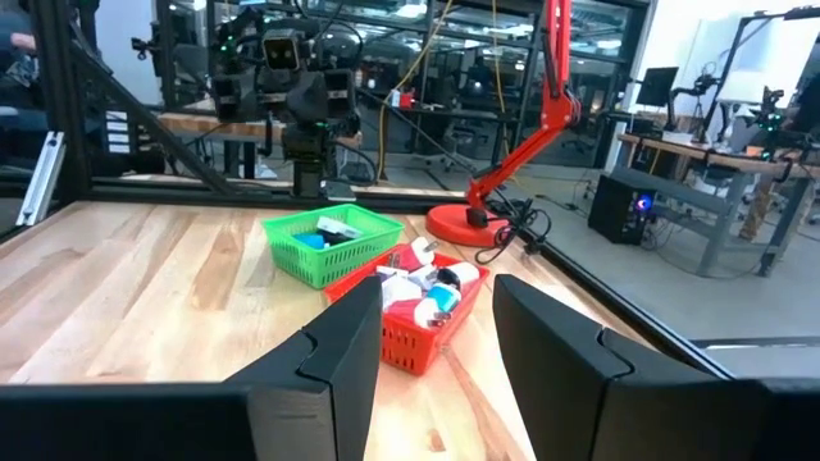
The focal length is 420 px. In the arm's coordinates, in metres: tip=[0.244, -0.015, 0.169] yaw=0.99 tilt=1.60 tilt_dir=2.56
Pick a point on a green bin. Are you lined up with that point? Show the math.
Green bin: pixel (317, 266)
Where the gripper would land if it went straight down: below the picture
Offset right in the picture ≈ -0.105 m
Offset up in the picture ≈ 0.338 m
Picture right, in the arm's axes = (cos(yaw), sin(yaw)) = (cos(0.99), sin(0.99)) = (0.549, 0.836)
Picture up, in the arm's axes = (-sin(yaw), cos(yaw)) = (-0.836, 0.549)
Move = offset right × picture right + offset up × picture up = -0.105 × (0.549, 0.836) + 0.338 × (-0.836, 0.549) = (-0.340, 0.098) m
Target = tip + move = (0.244, -0.015) + (-0.340, 0.098) = (-0.096, 0.083) m
Length of the move = √((-0.340)² + 0.098²) = 0.354 m
Lined up (within 0.02 m)? 0.354 ≥ 0.02, so no
